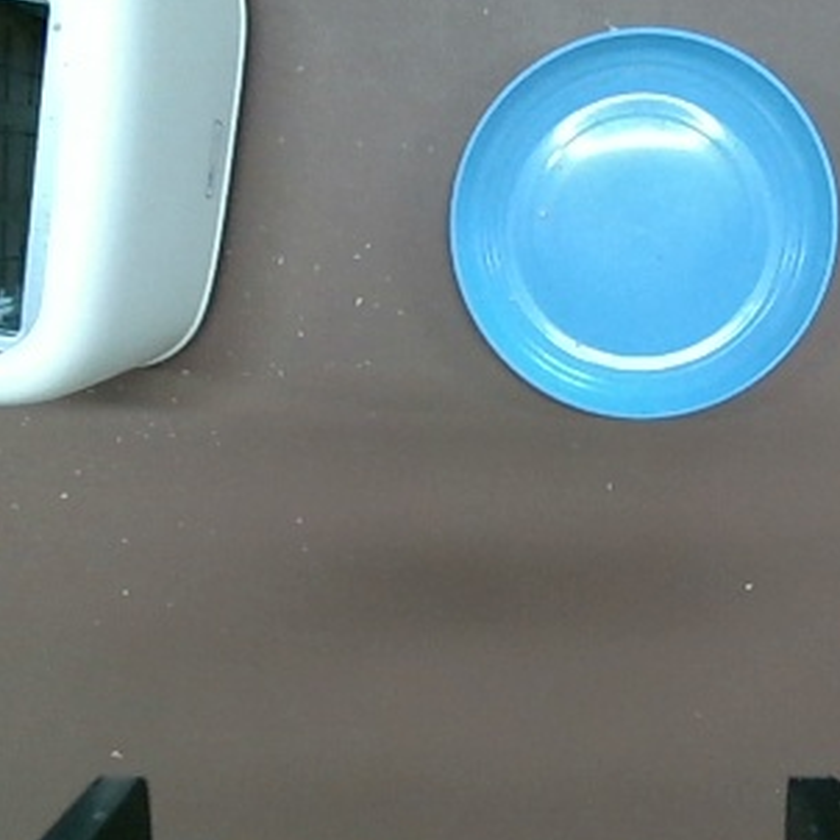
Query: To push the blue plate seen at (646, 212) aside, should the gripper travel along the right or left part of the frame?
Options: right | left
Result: right
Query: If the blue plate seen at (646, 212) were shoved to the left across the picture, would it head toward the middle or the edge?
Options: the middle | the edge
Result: the middle
